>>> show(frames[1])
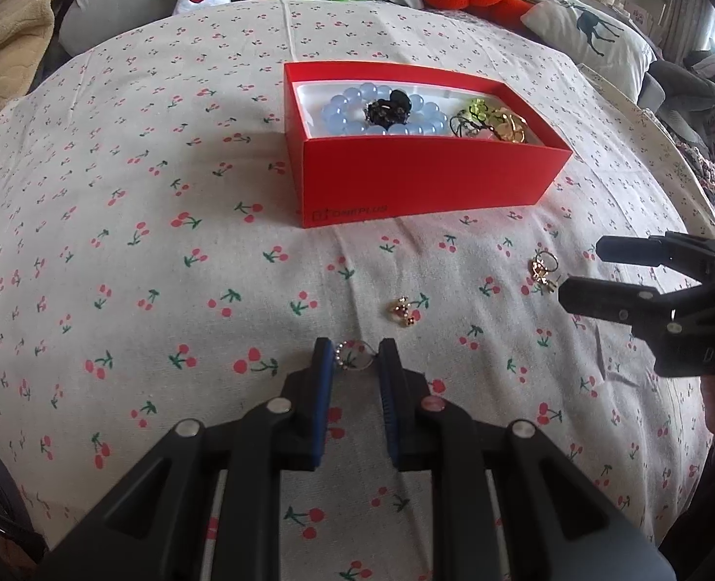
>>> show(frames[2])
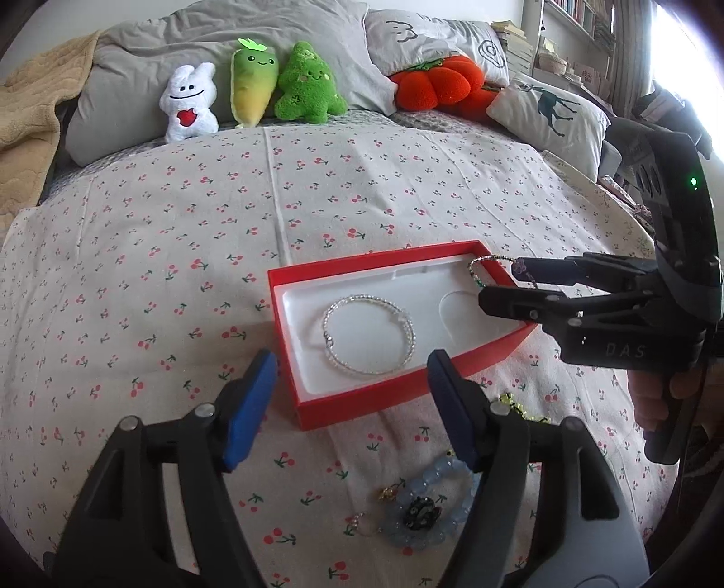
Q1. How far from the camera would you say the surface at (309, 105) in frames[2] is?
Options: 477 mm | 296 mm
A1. 477 mm

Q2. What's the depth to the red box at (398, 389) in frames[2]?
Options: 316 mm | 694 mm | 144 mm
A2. 144 mm

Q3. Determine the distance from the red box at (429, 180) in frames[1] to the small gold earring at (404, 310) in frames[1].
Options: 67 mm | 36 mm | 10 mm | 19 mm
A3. 67 mm

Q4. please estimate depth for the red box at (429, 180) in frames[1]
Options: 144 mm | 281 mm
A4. 144 mm

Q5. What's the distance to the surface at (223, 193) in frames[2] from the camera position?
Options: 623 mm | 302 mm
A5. 302 mm

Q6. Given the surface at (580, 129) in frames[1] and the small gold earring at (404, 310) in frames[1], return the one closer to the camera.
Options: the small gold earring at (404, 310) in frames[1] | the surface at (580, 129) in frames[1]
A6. the small gold earring at (404, 310) in frames[1]

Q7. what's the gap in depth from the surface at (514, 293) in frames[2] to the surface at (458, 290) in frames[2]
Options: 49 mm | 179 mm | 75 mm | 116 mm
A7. 75 mm

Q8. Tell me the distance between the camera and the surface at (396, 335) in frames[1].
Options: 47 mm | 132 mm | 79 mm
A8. 132 mm

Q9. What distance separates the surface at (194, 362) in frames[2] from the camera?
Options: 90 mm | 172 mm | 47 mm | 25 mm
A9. 172 mm

